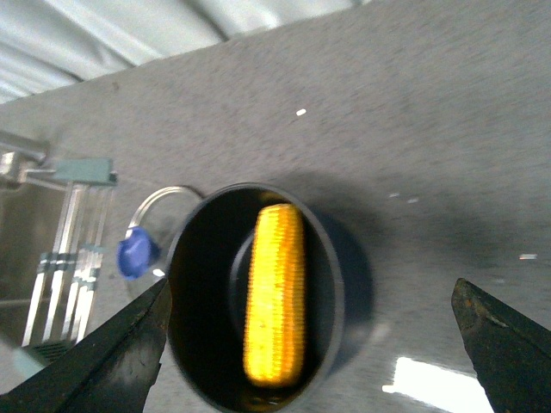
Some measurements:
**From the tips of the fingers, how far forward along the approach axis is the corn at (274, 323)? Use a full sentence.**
The forward offset of the corn at (274, 323) from the gripper's fingertips along the gripper's axis is 0.113 m.

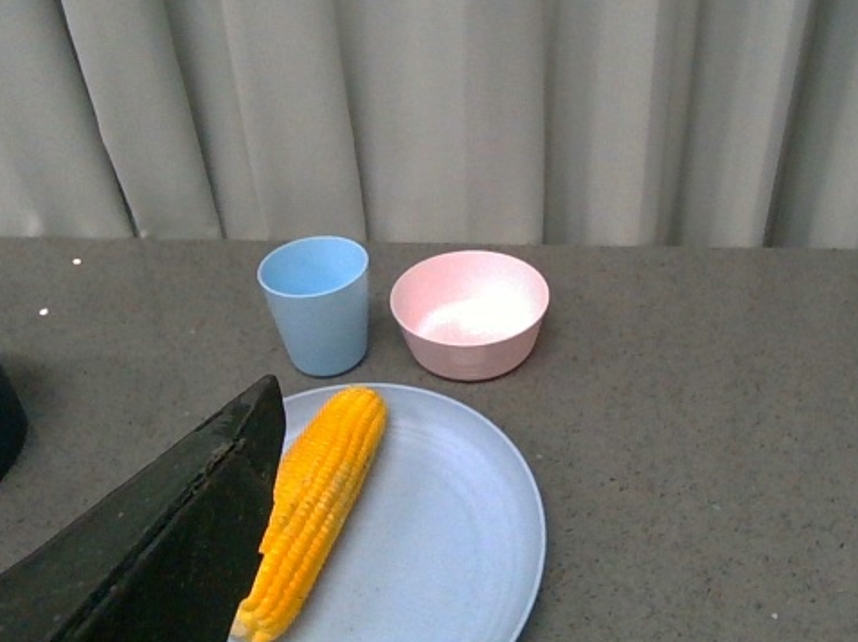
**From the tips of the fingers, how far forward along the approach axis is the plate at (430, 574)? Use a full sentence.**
The forward offset of the plate at (430, 574) from the gripper's fingertips along the gripper's axis is 0.165 m.

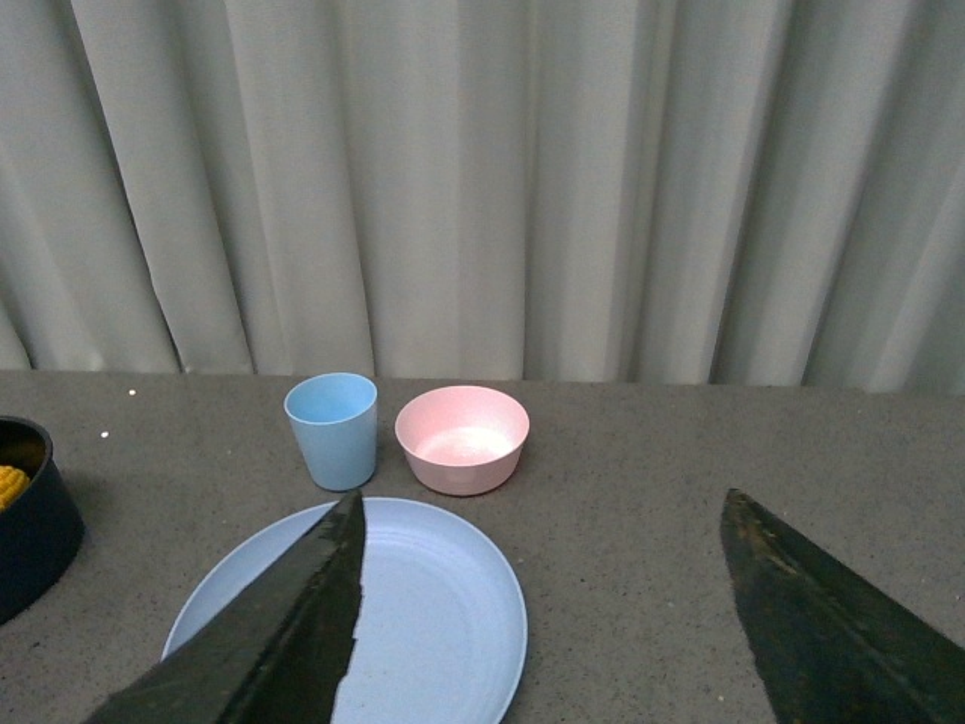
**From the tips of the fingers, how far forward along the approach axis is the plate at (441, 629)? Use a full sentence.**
The forward offset of the plate at (441, 629) from the gripper's fingertips along the gripper's axis is 0.185 m.

